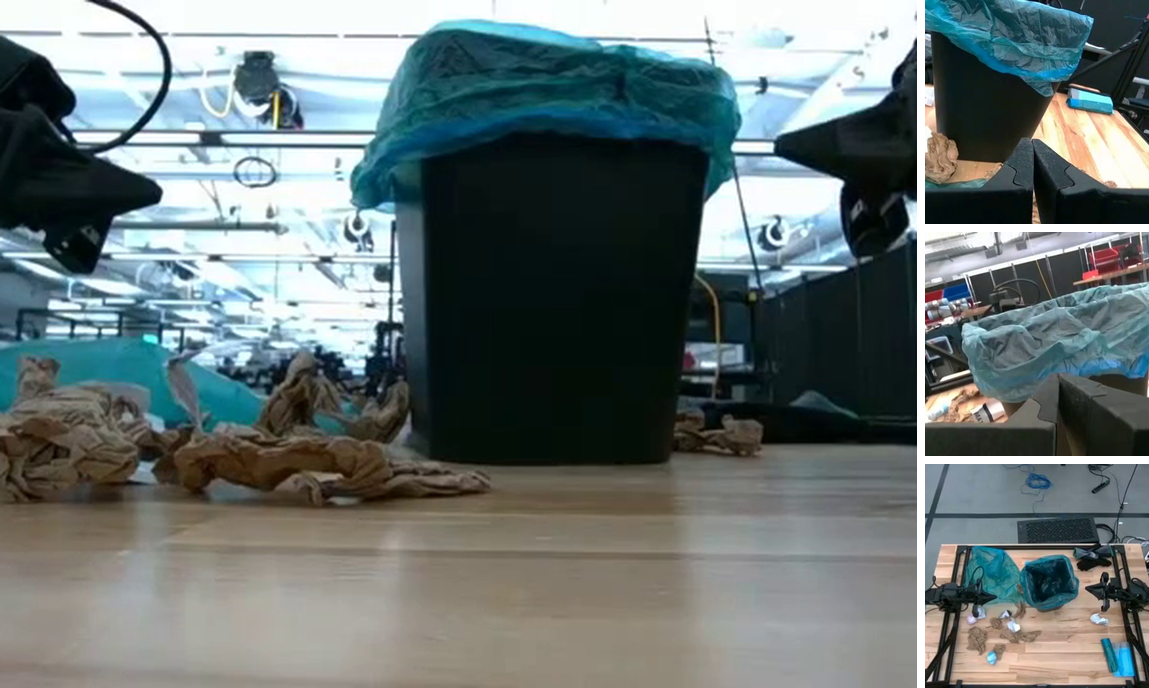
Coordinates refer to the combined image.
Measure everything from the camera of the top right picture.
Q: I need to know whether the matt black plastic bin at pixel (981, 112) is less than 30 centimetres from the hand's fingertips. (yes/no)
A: Yes.
